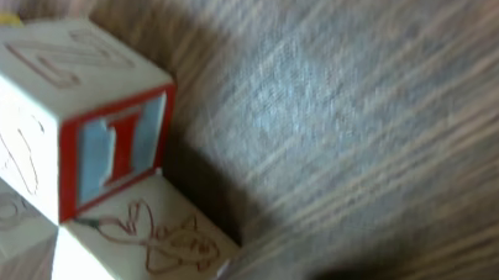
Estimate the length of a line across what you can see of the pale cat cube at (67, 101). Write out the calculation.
Real span ≈ 4.1 cm
Endpoints: (51, 21), (90, 206)
Apparent span = √((90 − 51)² + (206 − 21)²) = 189 px
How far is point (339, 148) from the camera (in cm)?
7.7
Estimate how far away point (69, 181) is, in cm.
7.9
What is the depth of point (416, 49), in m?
0.06
